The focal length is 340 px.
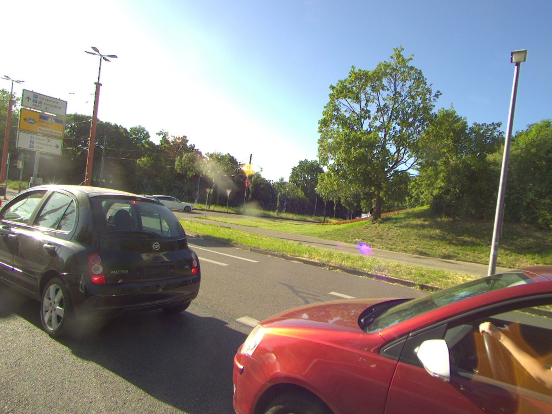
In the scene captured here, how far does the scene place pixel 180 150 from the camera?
7931 cm

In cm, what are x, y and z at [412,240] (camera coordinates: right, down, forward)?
(762, 180, 1856)

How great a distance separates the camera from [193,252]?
15.1ft

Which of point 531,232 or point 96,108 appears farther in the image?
point 96,108

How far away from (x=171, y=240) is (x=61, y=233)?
1358 mm

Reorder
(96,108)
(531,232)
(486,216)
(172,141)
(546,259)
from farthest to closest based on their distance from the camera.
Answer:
(172,141) > (96,108) > (486,216) > (531,232) > (546,259)

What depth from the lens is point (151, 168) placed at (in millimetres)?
73136

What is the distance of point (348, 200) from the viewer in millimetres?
42044

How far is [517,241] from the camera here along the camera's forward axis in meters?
16.2

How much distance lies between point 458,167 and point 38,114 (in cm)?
2624

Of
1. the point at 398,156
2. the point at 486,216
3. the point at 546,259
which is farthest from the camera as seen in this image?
the point at 398,156

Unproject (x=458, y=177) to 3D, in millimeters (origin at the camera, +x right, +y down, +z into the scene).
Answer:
(11335, -1756, 20653)

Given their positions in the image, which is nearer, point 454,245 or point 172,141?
point 454,245

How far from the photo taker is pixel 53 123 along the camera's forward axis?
21265mm

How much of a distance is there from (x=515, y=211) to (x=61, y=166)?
70160 millimetres

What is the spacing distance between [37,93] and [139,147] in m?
50.3

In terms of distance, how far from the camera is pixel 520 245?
51.7 ft

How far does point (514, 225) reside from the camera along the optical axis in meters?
17.7

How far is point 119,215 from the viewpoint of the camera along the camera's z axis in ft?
15.4

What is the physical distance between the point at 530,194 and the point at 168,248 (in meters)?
19.9

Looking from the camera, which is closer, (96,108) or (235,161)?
(96,108)

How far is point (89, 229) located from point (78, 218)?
3.20 feet

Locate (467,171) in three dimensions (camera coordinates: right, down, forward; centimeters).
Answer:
(1103, -194, 1918)
